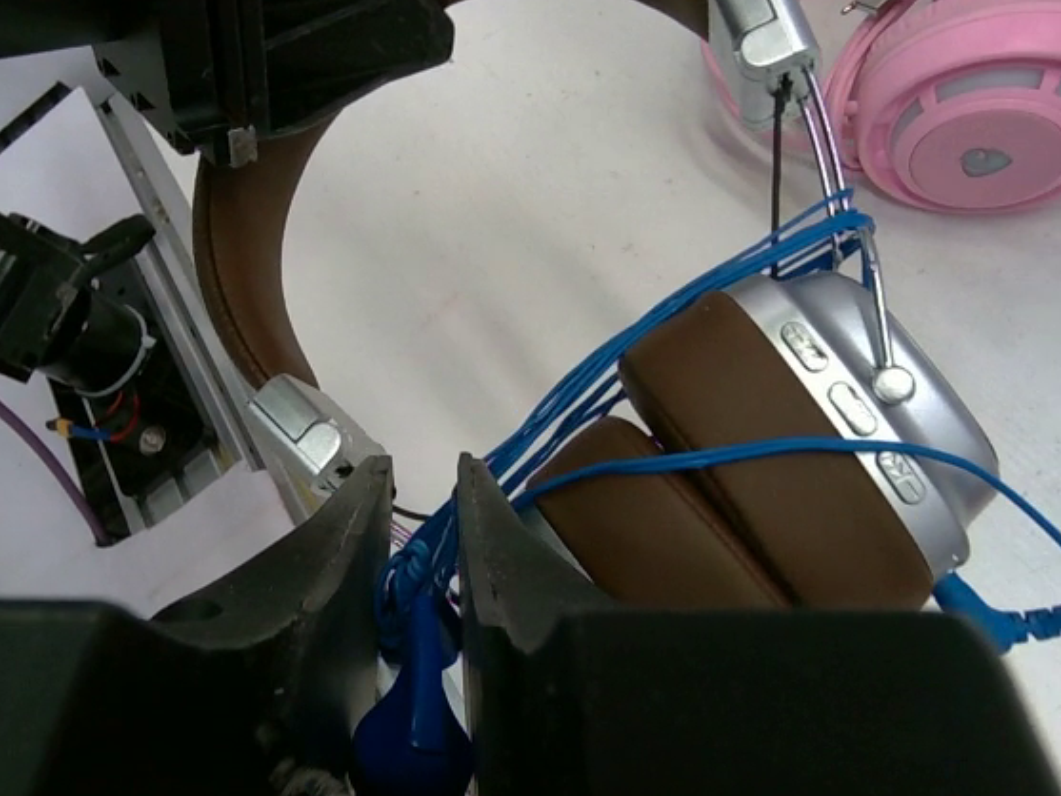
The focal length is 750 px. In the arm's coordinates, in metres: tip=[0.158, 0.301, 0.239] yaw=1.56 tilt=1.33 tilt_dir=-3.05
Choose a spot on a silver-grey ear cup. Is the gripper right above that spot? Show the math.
Silver-grey ear cup: at (877, 402)
Going straight down, the gripper lands at: (619, 622)
Offset right in the image ~ 0.083 m
Offset up in the image ~ 0.008 m
Image right, in the arm's axes = (cos(yaw), sin(yaw)) = (cos(1.56), sin(1.56)) = (0.011, 1.000)
Image up, in the arm's axes = (-sin(yaw), cos(yaw)) = (-1.000, 0.011)
Move = offset right * image right + offset up * image up = 0.083 * (0.011, 1.000) + 0.008 * (-1.000, 0.011) = (-0.007, 0.083) m
Goal = tip + move = (0.158, 0.301) + (-0.007, 0.083) = (0.151, 0.384) m
Distance to move = sqrt((-0.007)**2 + 0.083**2) = 0.083 m
Lined up (within 0.02 m)? 0.083 >= 0.02, so no
